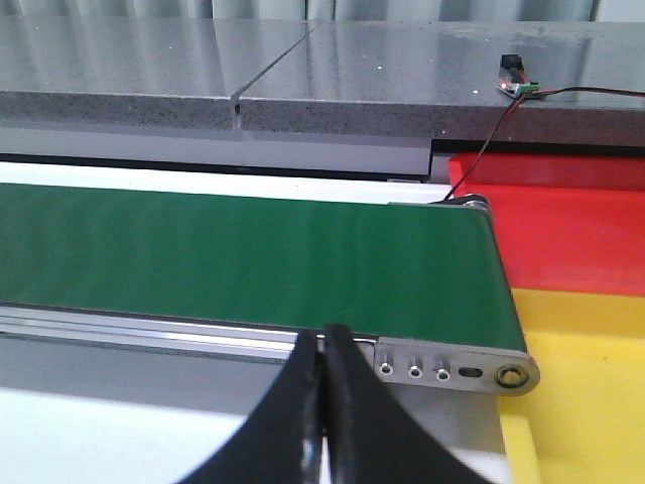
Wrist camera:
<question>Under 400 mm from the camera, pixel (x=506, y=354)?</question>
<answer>Yep</answer>
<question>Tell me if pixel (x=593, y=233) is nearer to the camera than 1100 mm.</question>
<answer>Yep</answer>
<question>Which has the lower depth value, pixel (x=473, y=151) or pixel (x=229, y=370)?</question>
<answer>Pixel (x=229, y=370)</answer>
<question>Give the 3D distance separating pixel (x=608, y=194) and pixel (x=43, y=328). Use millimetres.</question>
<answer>About 529 mm</answer>
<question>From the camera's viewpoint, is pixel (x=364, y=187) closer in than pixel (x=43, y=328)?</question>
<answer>Nope</answer>
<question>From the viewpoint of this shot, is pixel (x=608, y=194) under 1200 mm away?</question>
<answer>Yep</answer>
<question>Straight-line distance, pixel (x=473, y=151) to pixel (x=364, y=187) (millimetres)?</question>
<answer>About 125 mm</answer>
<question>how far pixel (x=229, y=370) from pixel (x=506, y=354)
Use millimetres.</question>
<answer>About 178 mm</answer>
